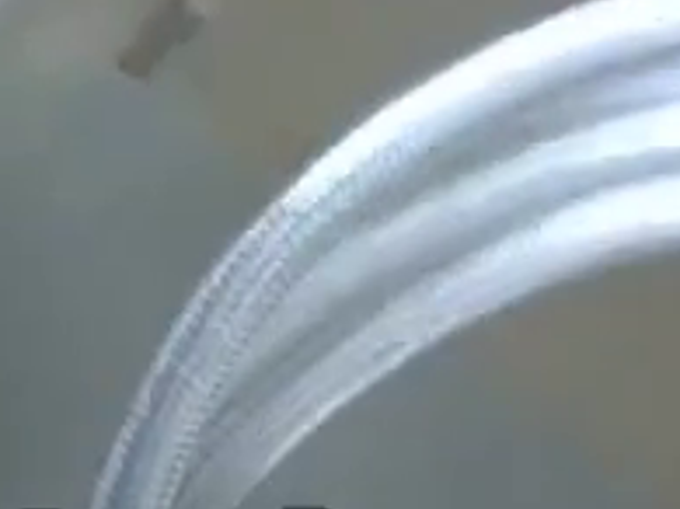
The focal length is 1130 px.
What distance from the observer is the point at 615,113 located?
11.9cm

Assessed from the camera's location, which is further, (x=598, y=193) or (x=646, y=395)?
(x=646, y=395)

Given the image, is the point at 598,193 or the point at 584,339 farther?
the point at 584,339

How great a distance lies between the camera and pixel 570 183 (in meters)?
0.12

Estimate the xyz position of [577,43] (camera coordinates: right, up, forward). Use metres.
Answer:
(0.021, 0.019, 0.114)

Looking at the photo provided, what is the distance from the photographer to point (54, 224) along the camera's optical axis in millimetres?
159

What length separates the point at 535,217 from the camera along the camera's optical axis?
11.5 cm

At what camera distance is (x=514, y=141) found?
114 mm

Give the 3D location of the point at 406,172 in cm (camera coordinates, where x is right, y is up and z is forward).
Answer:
(0.5, 0.7, 10.8)

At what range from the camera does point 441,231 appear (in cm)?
11.2

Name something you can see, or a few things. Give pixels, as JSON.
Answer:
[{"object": "white cable", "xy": [584, 144]}]

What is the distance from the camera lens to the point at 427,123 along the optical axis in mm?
109

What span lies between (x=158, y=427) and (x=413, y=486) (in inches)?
3.71

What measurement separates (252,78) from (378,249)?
8.3 centimetres

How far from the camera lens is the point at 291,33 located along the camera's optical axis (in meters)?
0.19

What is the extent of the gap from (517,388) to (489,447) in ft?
0.04

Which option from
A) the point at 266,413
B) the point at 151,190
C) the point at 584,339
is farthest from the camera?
the point at 584,339

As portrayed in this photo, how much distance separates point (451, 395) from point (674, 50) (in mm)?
84
